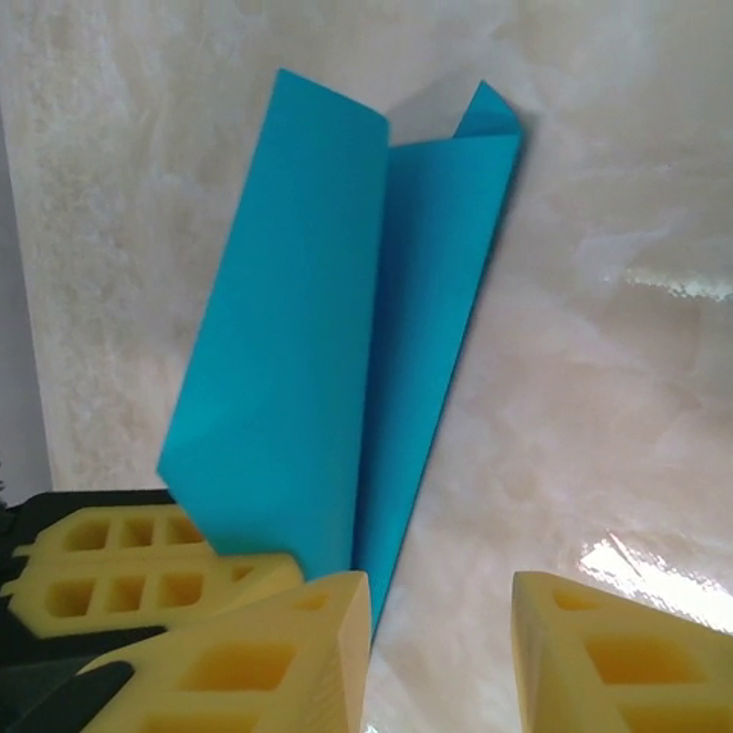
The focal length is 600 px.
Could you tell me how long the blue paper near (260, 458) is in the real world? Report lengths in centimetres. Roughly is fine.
11 centimetres.
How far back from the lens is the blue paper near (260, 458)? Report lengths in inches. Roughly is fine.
6 inches.
